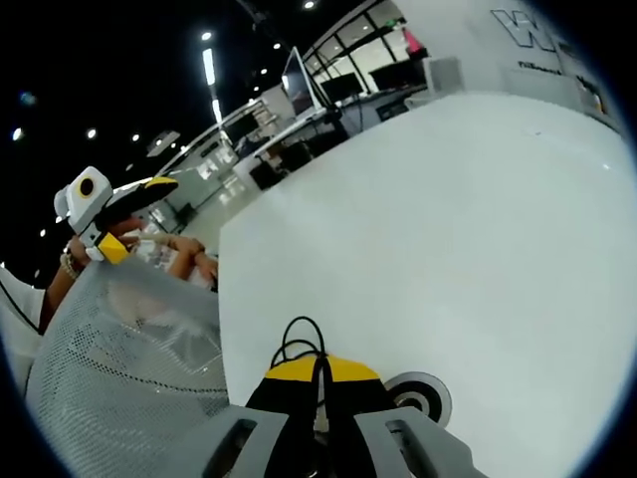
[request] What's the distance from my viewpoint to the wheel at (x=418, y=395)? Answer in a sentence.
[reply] The wheel at (x=418, y=395) sits 7.4cm from the camera.
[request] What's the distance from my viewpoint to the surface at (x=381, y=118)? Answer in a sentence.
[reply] The surface at (x=381, y=118) sits 161.6cm from the camera.
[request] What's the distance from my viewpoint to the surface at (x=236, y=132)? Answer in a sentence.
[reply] The surface at (x=236, y=132) sits 287.1cm from the camera.
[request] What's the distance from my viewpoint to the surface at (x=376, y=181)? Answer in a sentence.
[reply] The surface at (x=376, y=181) sits 28.4cm from the camera.
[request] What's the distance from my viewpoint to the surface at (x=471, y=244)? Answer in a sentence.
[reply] The surface at (x=471, y=244) sits 13.9cm from the camera.
